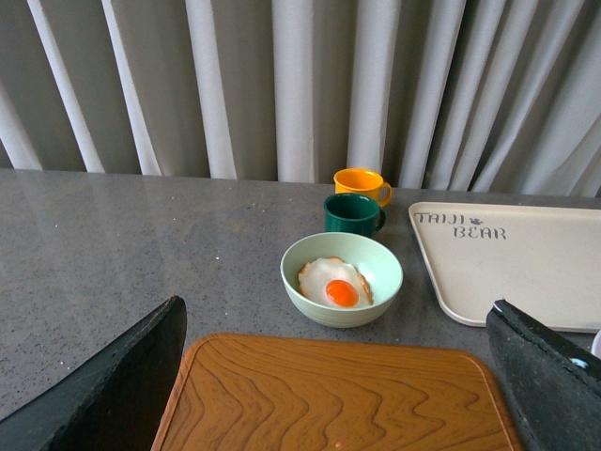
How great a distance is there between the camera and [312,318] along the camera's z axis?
0.375m

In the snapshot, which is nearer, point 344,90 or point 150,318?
point 150,318

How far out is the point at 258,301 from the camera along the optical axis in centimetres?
43.3

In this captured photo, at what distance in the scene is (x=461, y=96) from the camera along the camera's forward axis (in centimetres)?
58.2

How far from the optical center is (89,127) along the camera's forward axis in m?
0.672

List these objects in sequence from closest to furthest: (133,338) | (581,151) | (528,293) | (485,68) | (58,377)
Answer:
(133,338)
(58,377)
(528,293)
(485,68)
(581,151)

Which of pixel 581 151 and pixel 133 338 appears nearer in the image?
pixel 133 338

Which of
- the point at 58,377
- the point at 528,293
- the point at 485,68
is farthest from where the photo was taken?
the point at 485,68

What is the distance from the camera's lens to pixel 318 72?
580 millimetres

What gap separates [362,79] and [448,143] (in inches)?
7.22

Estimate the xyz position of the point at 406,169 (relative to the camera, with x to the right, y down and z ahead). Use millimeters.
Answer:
(194, -112, 684)

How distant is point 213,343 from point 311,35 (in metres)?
0.443

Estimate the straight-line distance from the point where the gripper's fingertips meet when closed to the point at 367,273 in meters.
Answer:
0.351

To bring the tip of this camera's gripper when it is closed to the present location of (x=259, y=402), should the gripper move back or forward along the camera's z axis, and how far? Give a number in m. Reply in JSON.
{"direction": "forward", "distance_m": 0.212}

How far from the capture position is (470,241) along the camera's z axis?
537 mm

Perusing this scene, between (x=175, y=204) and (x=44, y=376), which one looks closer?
(x=44, y=376)

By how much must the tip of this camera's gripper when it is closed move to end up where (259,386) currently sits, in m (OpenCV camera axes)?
(-0.044, 0.115, 0.225)

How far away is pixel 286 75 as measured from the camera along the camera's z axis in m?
0.586

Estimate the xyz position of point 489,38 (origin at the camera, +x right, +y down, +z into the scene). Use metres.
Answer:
(0.268, -0.272, 0.524)

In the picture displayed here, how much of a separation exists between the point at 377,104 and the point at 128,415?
0.598 meters

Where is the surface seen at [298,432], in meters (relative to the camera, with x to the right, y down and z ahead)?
(-0.001, 0.158, 0.293)

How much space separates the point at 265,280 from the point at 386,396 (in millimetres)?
203

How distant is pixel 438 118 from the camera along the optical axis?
2.097 feet

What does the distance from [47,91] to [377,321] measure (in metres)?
0.705

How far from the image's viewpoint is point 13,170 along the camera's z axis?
0.754m

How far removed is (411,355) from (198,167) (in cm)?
55.4

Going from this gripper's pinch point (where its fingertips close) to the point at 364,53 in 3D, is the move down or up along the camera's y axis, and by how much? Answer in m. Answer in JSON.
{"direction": "up", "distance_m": 0.290}
